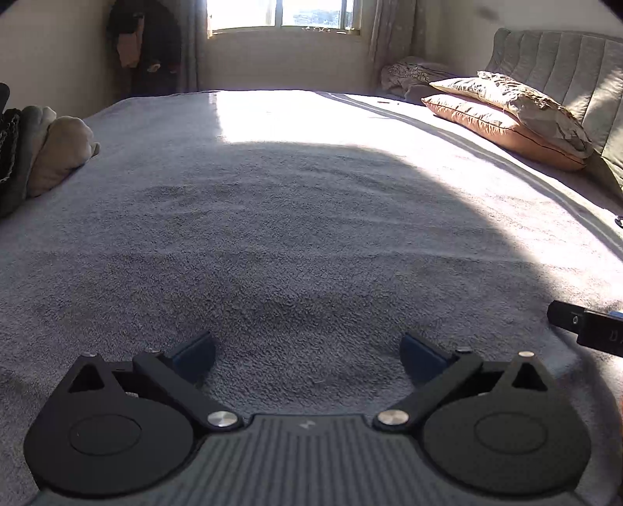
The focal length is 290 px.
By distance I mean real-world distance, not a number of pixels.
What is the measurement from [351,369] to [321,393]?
0.020m

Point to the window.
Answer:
[280, 15]

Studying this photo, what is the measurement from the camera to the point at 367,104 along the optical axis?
3.384 feet

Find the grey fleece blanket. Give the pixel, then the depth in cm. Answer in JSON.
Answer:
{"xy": [292, 241], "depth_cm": 21.9}

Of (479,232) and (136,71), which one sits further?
(136,71)

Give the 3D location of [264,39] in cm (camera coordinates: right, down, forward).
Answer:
(-34.1, -182.2, 182.1)

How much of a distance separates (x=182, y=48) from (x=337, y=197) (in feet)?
7.845

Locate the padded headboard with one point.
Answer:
(565, 74)

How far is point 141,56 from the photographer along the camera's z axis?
1477 millimetres

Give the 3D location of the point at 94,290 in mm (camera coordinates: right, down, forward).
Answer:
(-145, 19, 159)

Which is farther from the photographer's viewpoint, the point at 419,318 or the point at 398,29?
the point at 398,29

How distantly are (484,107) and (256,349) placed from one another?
1.020 m

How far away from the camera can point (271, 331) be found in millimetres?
151

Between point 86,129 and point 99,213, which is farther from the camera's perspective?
point 86,129

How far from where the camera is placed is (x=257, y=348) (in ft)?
0.465

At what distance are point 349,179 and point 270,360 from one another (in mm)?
247

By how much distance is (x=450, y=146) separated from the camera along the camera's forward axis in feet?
1.793

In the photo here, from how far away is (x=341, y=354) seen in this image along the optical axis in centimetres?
14.2

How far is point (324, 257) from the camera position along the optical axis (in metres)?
0.206

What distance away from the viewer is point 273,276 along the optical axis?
186mm
